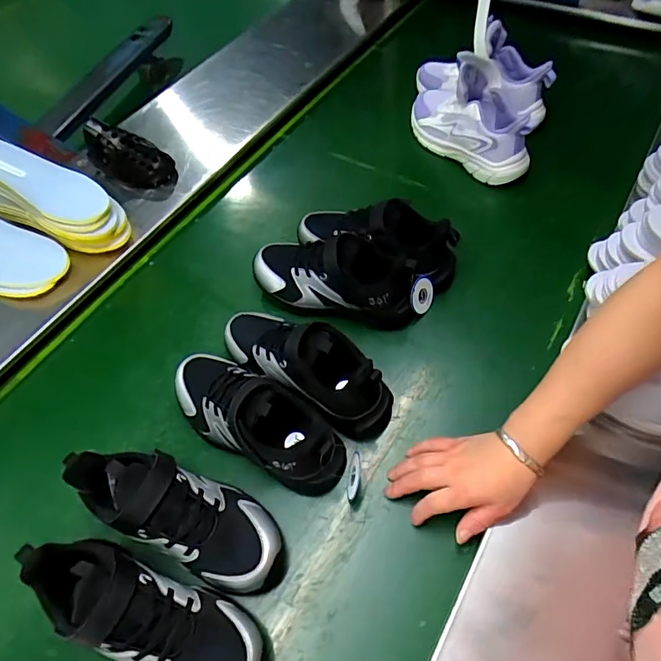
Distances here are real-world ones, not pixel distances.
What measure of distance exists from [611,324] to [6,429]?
2.076 ft

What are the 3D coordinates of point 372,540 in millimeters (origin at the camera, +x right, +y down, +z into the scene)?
(41, 204, 467)

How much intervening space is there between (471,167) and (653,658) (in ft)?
2.256

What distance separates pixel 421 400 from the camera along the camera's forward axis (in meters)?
0.544

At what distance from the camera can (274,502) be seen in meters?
0.499

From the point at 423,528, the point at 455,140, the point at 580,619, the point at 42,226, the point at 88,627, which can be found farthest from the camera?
the point at 455,140

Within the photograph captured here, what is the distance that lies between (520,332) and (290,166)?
0.469 meters

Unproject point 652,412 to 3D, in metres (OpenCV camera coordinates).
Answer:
(0.304, 0.078, 0.454)

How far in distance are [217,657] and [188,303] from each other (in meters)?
0.435

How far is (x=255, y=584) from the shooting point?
0.427 meters

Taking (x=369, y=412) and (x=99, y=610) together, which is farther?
(x=369, y=412)

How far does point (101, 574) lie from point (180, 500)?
0.082 m

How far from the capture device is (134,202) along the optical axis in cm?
73.6

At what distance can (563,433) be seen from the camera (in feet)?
1.349

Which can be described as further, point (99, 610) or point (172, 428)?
point (172, 428)

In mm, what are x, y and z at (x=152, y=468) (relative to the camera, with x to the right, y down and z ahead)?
(-165, 127, 445)

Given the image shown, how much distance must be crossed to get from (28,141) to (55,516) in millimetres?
1350

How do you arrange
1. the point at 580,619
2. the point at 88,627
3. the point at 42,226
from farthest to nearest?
the point at 42,226 > the point at 580,619 > the point at 88,627

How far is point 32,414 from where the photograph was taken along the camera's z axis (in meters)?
0.564

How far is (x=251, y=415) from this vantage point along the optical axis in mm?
449

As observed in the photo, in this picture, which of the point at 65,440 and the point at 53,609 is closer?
the point at 53,609

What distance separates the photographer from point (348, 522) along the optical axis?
0.480 metres

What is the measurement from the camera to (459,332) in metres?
0.607
